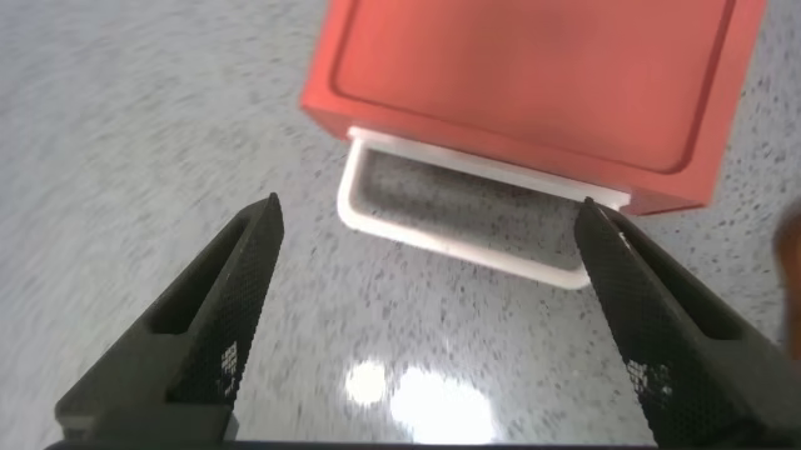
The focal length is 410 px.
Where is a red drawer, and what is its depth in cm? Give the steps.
Pixel: (526, 86)
Edges: (302, 107), (735, 107)
Apparent size = 735 − 302 = 433 px
Real size ≈ 19.9 cm
Distance = focal length × real size ÷ apparent size = 410 × 19.9 ÷ 433 = 18.8 cm
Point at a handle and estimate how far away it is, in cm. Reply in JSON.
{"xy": [453, 246], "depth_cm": 22.4}
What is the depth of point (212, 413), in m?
0.06
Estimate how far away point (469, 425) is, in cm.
26.0
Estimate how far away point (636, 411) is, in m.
0.25
